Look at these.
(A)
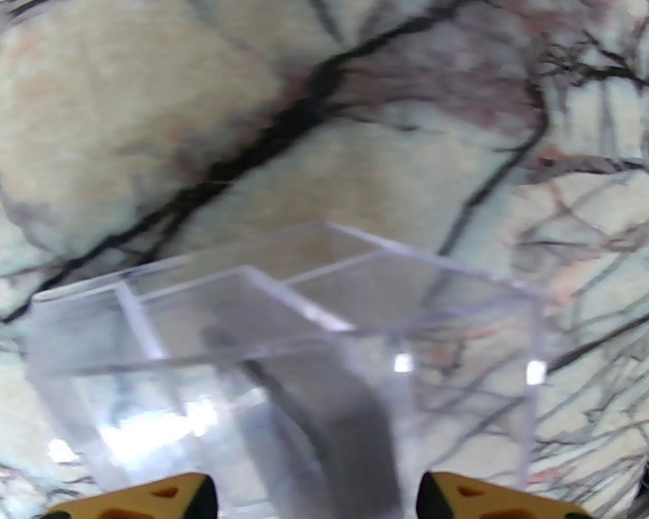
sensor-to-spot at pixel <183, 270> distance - 121 millimetres
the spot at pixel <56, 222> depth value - 111 millimetres
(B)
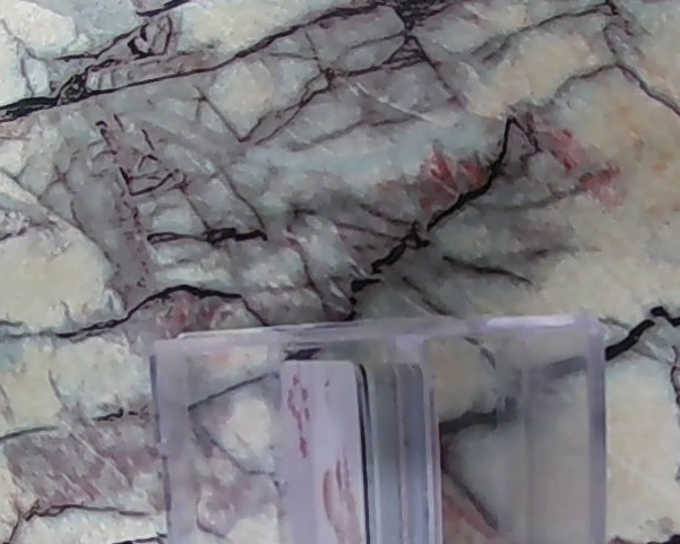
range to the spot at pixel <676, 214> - 187 millimetres
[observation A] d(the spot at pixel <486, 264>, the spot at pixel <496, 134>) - 42 millimetres
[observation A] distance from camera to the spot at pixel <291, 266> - 129 millimetres
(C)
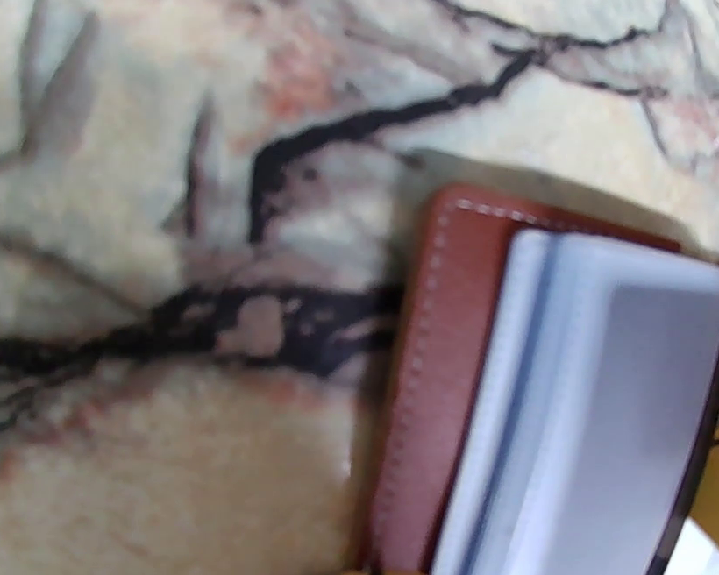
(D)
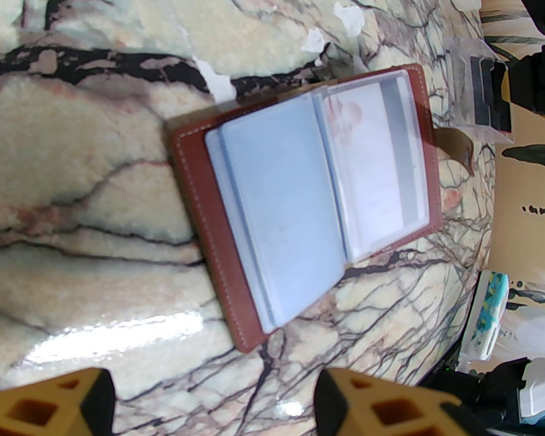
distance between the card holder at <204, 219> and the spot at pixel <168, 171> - 22 millimetres
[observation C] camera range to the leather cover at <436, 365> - 83 millimetres
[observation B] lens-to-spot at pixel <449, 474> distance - 197 millimetres
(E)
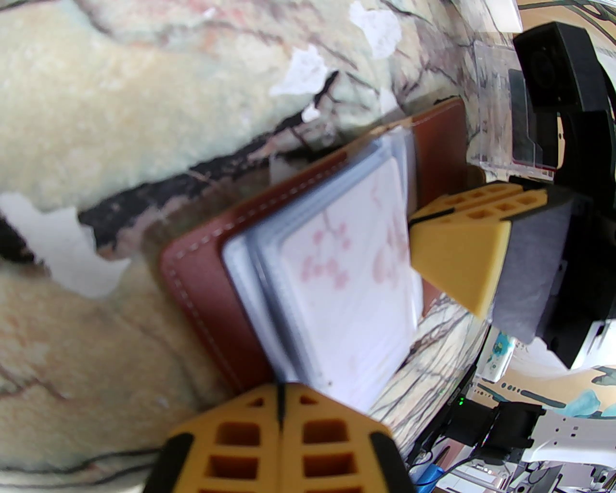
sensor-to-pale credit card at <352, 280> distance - 85 millimetres
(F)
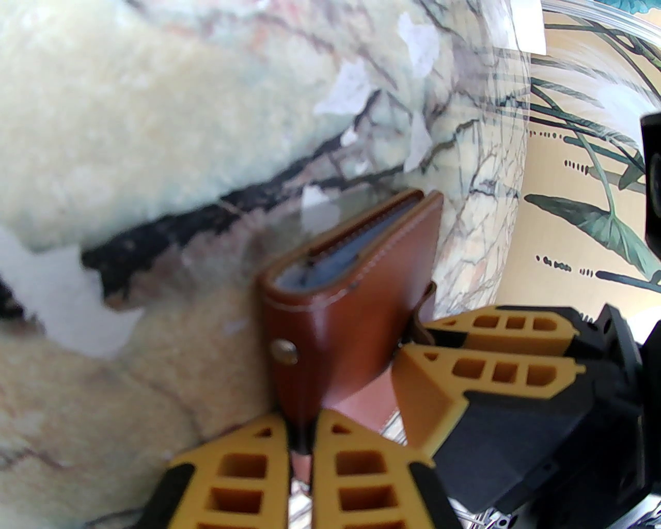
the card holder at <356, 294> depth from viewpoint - 72 millimetres
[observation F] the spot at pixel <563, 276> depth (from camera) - 496 millimetres
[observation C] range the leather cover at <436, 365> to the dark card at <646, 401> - 43 millimetres
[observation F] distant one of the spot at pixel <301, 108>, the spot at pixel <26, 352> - the spot at pixel <301, 108>
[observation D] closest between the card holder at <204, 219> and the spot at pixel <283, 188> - the card holder at <204, 219>
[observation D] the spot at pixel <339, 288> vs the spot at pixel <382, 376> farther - the spot at pixel <382, 376>
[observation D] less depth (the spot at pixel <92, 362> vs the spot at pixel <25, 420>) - the spot at pixel <25, 420>
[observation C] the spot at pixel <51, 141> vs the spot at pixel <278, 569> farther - the spot at pixel <278, 569>
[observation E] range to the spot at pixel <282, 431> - 63 millimetres
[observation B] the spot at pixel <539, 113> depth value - 199 millimetres
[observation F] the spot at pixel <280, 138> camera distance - 63 millimetres
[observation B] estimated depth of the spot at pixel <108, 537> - 223 millimetres
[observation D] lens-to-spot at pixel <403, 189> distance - 202 millimetres
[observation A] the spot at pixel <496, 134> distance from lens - 129 millimetres
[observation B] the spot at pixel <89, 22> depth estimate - 240 millimetres
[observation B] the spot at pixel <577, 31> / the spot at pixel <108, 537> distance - 209 millimetres
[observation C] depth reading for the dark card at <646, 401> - 95 millimetres
